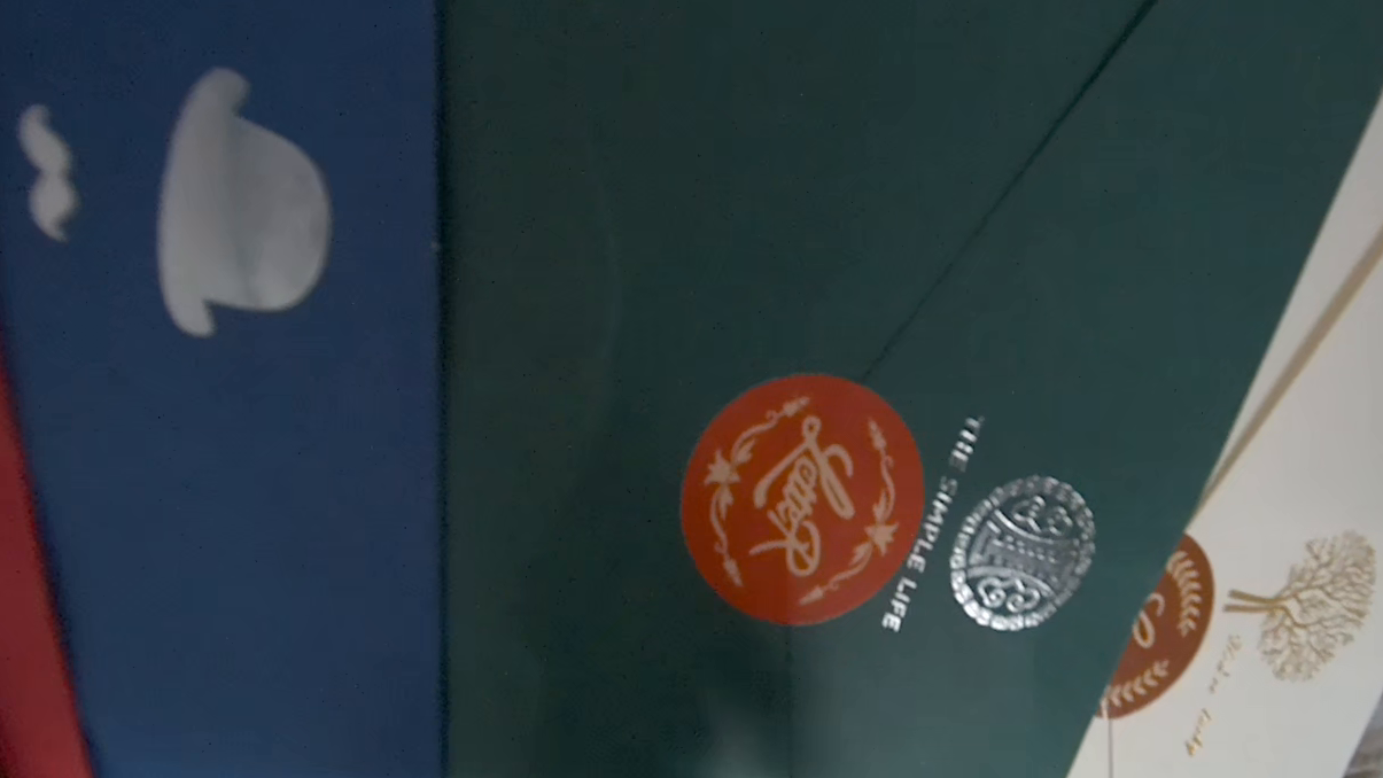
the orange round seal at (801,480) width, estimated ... 3.2 cm
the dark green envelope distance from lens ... 8.8 cm
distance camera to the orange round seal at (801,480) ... 10.0 cm
